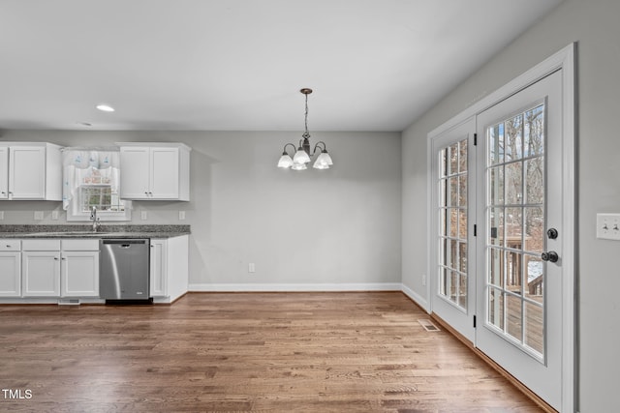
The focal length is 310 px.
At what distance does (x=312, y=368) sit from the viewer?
92.4 inches

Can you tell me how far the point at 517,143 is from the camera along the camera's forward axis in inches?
84.3

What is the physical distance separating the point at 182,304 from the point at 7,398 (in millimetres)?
2049

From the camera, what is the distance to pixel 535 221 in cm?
197

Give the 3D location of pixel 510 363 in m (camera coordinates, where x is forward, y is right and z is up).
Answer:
(2.20, 1.42, -1.11)

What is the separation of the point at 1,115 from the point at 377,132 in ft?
16.1

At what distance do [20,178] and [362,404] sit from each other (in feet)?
16.7

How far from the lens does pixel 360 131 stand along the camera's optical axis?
15.2 ft

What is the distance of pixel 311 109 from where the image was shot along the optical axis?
3.66m

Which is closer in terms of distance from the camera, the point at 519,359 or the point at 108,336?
the point at 519,359

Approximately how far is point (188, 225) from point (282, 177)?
5.11 ft

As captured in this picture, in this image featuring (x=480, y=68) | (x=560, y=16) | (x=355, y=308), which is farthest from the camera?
(x=355, y=308)

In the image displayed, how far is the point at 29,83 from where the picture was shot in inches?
115

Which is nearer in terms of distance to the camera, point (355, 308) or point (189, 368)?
point (189, 368)

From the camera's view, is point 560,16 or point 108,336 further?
point 108,336

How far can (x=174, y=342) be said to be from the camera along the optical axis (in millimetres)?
2818

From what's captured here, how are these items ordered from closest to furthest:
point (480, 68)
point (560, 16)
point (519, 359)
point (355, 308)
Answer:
1. point (560, 16)
2. point (519, 359)
3. point (480, 68)
4. point (355, 308)

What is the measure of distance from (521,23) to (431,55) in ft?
1.90

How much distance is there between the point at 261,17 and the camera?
193cm

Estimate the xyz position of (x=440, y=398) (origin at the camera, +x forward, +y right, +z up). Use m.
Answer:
(1.99, 0.83, -1.23)

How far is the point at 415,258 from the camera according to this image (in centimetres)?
411

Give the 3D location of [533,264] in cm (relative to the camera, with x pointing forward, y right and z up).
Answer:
(200, 143, -37)

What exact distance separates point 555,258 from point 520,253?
326mm
